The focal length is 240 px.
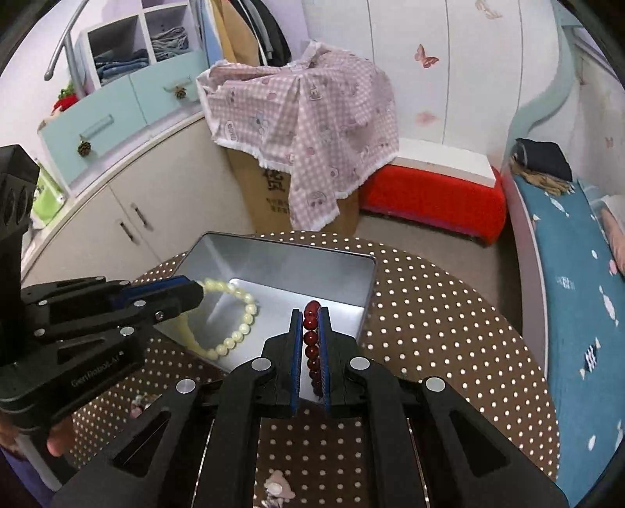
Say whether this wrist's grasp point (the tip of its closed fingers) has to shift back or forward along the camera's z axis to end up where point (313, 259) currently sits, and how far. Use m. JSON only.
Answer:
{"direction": "forward", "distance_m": 0.038}

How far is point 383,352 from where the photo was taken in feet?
0.563

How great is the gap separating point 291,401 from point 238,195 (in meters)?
1.138

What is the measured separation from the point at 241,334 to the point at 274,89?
703mm

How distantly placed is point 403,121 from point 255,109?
88.9cm

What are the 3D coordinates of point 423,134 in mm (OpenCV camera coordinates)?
(652, -716, 1121)

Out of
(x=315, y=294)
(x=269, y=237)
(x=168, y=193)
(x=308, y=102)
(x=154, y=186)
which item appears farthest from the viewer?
(x=168, y=193)

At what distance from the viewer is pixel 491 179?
0.824 m

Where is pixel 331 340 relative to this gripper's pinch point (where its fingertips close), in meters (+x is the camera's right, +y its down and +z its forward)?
(0.008, -0.005, -0.037)

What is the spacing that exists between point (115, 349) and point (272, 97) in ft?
2.472

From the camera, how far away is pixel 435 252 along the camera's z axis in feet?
3.624

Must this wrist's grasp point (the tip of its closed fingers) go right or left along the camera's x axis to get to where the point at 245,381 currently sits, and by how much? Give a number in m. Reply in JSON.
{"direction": "left", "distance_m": 0.021}

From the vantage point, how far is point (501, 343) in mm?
148

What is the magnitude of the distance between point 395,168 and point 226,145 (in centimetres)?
75.8

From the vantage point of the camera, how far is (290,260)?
0.178 metres

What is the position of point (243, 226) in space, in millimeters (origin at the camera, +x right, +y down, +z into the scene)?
(-327, -176, 1200)

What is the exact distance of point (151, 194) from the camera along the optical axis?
696mm

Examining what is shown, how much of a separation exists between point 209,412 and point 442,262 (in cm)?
121.7

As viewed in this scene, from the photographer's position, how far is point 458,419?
4.7 centimetres

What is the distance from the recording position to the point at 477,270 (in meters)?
0.983

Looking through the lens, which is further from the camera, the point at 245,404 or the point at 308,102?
the point at 308,102

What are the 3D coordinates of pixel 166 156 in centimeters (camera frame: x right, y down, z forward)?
(-50.4, -37.4, 69.9)

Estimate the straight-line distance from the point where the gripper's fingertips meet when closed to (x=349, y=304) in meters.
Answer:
0.077

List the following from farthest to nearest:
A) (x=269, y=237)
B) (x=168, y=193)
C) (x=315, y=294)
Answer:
(x=168, y=193) > (x=269, y=237) > (x=315, y=294)

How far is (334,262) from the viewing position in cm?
16.2

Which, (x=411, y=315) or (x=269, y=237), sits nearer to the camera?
(x=411, y=315)
